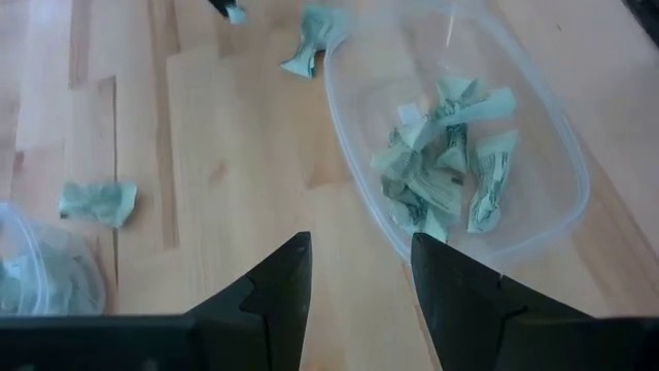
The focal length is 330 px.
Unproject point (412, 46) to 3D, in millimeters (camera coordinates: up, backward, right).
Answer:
(98, -230, 55)

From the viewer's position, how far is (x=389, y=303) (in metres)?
0.18

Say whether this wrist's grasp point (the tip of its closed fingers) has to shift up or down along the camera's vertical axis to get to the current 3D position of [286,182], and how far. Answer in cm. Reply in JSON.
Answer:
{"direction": "up", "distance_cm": 2.3}

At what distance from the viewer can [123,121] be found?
0.821 feet

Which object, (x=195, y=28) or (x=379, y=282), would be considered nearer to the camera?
(x=379, y=282)

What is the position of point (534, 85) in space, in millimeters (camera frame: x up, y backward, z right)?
(65, -207, 127)

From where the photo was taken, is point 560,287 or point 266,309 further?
point 560,287

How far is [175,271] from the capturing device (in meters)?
0.21

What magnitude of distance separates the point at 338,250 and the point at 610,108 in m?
0.18

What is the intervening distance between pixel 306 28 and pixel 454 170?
0.478ft

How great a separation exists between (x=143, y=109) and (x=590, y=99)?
0.30 m

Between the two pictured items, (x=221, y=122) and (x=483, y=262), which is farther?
(x=221, y=122)

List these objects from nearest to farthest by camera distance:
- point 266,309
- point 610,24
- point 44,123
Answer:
point 266,309, point 610,24, point 44,123

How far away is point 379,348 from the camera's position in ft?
0.57

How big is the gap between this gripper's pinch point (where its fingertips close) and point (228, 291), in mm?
53

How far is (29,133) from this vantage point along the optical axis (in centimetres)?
26.2

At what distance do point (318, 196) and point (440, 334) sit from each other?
0.430ft

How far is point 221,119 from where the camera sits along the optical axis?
23.7 cm

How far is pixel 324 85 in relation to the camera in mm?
232

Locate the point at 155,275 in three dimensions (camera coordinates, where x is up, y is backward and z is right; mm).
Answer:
(-54, -207, -110)

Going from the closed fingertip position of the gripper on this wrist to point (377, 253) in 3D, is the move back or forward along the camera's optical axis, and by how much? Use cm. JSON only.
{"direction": "forward", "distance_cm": 8.0}

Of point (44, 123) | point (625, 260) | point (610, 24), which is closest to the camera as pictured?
point (625, 260)

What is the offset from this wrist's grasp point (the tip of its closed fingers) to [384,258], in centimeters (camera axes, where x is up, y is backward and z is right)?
(-2.0, -7.9, 1.9)

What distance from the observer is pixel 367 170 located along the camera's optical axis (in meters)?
0.21

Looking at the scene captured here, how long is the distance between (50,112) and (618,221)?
0.40m

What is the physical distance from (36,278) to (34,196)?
114 mm

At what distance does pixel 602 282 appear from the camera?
167 millimetres
